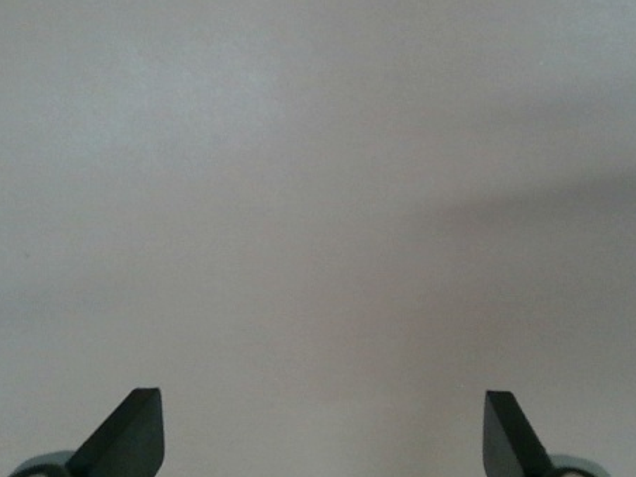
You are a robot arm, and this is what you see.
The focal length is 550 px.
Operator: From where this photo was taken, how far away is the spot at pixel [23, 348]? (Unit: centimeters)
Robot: It's roughly 66.6 centimeters from the lens.
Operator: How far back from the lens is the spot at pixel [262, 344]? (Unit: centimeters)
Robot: It's about 63.7 centimeters away.
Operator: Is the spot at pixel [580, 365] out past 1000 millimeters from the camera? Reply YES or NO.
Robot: NO
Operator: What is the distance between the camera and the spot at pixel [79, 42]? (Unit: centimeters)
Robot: 57.1 centimeters.
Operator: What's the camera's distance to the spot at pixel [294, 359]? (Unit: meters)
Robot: Close to 0.638 meters.
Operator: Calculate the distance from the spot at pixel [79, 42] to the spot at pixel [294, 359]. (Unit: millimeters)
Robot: It's about 411 millimeters.
